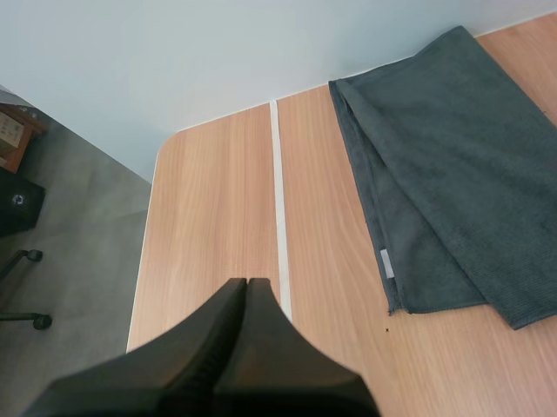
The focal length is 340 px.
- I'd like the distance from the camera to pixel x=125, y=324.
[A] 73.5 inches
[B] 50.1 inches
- B
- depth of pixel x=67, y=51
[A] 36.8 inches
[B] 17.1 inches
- B
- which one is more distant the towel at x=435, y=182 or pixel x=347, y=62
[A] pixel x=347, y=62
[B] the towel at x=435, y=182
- A
